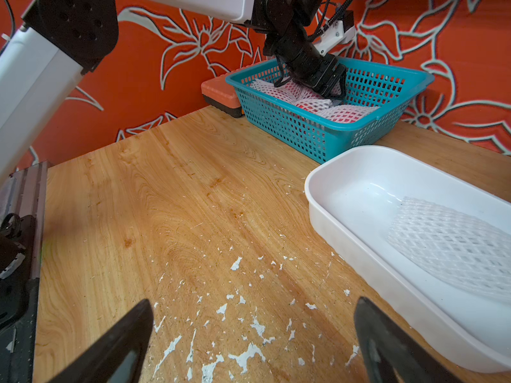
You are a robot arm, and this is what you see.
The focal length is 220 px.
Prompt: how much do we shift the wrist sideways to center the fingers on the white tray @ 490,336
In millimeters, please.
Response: right by 227 mm

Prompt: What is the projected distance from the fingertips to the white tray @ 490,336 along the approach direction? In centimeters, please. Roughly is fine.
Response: 6 cm

